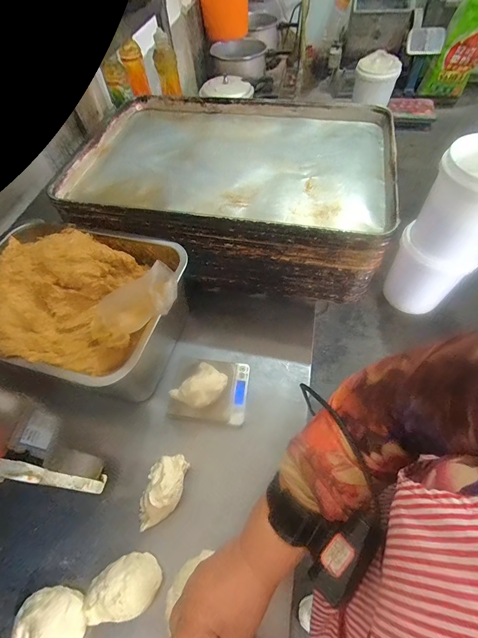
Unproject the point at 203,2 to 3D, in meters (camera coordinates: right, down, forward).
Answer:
(-0.205, -1.806, 1.778)

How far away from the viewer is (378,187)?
0.548 m

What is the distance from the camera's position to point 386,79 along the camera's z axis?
217.4 cm

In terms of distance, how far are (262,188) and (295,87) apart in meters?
2.167

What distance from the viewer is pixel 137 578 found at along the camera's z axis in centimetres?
37.8

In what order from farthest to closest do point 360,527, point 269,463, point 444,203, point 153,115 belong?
1. point 444,203
2. point 153,115
3. point 269,463
4. point 360,527

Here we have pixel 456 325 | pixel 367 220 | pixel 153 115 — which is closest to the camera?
pixel 367 220

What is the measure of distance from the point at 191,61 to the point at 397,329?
1.845m

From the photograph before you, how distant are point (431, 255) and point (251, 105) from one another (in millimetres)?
990

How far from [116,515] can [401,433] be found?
0.408 m

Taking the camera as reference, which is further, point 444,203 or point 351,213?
point 444,203

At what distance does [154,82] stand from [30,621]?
1300mm

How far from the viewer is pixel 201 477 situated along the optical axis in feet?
1.534

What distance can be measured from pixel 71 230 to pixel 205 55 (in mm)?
1986

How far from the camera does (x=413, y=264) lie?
136.0 cm

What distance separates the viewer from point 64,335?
0.449 metres

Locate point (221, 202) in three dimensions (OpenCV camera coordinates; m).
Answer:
(-0.031, -0.203, 0.542)

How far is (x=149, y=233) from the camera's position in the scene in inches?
21.70

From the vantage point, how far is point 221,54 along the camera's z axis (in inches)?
67.68

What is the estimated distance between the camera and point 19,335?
1.403 feet

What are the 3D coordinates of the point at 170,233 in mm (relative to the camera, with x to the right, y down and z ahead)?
(-119, -148, 537)

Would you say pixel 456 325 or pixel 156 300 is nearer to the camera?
pixel 156 300

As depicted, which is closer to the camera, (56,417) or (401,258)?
(56,417)
